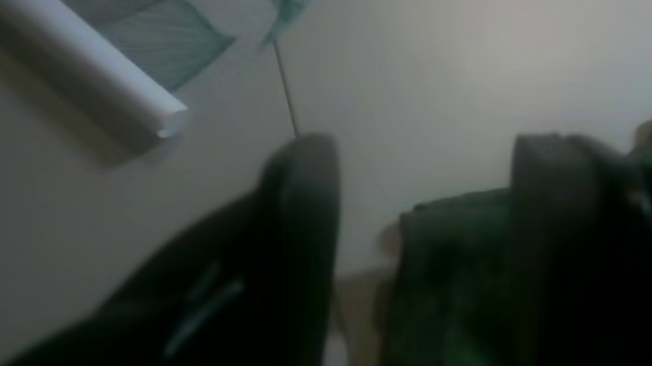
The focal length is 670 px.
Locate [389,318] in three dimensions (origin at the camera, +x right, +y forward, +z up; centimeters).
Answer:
(2.1, 21.2, -4.4)

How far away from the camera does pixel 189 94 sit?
255 mm

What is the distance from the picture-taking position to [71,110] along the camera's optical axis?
0.26 meters

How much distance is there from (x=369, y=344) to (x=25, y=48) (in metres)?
0.17

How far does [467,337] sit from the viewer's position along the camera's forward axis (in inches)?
7.83

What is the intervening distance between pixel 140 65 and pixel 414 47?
3.96 inches

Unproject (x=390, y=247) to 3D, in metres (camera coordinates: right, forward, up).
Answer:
(0.023, 0.226, -0.022)

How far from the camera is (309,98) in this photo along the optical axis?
0.820ft

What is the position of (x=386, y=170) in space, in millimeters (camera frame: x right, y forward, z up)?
(22, 237, 4)

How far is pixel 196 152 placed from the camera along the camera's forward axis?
0.24 meters

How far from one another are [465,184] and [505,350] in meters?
0.06

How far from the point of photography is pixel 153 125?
9.56 inches

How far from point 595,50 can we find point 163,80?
0.533ft

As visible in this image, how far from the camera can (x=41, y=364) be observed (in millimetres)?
72

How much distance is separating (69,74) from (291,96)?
7.9 centimetres

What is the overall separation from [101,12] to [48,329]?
119 millimetres

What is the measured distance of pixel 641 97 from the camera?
239 mm

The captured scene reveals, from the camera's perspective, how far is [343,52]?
0.842 feet
